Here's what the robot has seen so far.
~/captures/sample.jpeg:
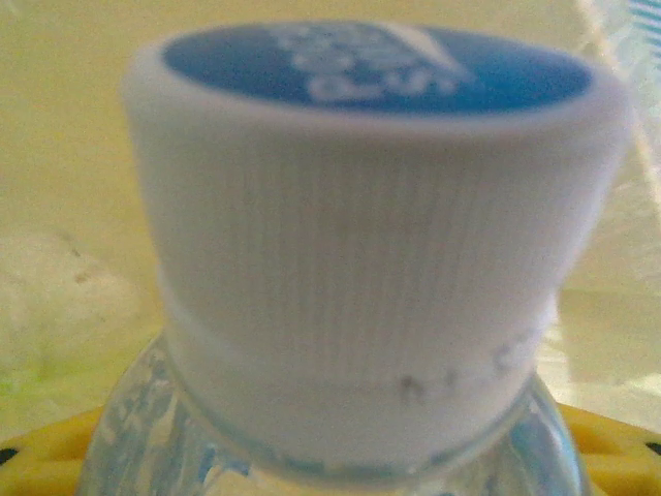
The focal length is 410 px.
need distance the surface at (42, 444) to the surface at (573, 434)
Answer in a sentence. The actual distance between the surface at (42, 444) and the surface at (573, 434) is close to 8.4 cm.
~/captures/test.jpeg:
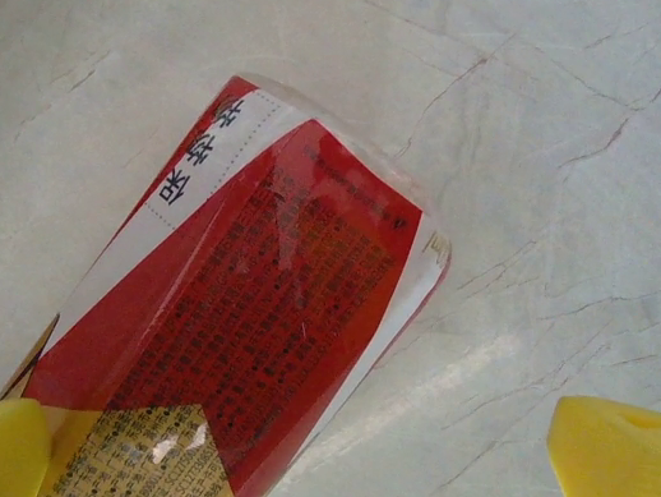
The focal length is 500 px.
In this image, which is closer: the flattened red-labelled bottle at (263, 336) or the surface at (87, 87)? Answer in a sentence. Of the surface at (87, 87) and the flattened red-labelled bottle at (263, 336), the one nearer the lens is the flattened red-labelled bottle at (263, 336).
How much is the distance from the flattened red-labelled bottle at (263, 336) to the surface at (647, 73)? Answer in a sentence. The distance separating the flattened red-labelled bottle at (263, 336) and the surface at (647, 73) is roughly 16.4 cm.
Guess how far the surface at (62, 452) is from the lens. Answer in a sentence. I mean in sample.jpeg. The distance from the camera to the surface at (62, 452) is 6.2 cm.
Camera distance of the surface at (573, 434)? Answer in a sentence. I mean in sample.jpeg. The picture puts the surface at (573, 434) at a depth of 6.4 cm.
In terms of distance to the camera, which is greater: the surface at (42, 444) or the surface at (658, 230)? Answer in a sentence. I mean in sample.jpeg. Between the surface at (42, 444) and the surface at (658, 230), the greater distance from the camera belongs to the surface at (658, 230).
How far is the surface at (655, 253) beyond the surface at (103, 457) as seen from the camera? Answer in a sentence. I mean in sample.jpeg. Depth-wise, the surface at (655, 253) exceeds the surface at (103, 457) by 40.2 cm.
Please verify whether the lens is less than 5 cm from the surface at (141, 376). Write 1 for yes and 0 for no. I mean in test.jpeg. 0
